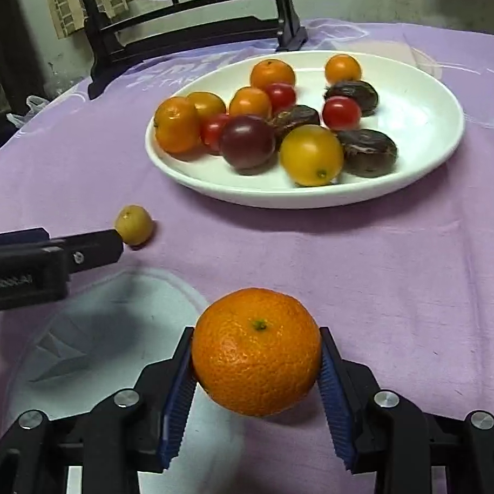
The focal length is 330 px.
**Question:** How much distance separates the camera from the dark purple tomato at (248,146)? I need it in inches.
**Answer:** ~8.3 inches

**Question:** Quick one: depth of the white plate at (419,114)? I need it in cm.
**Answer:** ~24.5 centimetres

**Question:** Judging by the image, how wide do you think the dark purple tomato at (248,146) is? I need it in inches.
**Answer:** ~1.5 inches

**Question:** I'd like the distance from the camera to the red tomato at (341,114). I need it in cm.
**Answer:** ~23.1 centimetres

